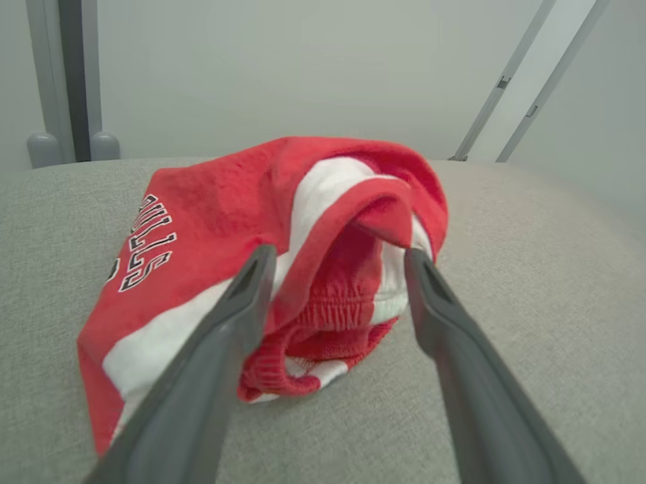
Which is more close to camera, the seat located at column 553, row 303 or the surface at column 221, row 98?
The seat located at column 553, row 303 is closer to the camera.
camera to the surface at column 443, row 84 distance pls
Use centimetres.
It's about 86.6 centimetres away.
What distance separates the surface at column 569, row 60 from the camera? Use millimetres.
Roughly 867 millimetres from the viewpoint.
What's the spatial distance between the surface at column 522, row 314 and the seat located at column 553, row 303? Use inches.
Around 2.2 inches.
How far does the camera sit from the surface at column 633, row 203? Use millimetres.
Its depth is about 732 millimetres.
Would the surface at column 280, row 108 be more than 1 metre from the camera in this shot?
No
